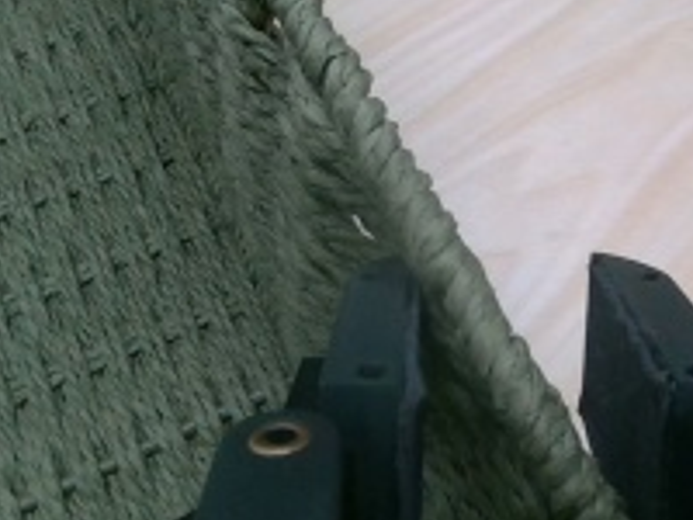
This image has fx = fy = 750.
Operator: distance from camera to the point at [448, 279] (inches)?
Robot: 3.4
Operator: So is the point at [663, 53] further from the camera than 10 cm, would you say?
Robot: Yes.
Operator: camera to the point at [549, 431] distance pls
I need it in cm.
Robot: 7.5
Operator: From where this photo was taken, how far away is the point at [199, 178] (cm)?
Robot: 22.1
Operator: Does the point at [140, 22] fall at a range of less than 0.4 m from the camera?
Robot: Yes.
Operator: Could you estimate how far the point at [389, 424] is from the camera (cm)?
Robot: 7.4
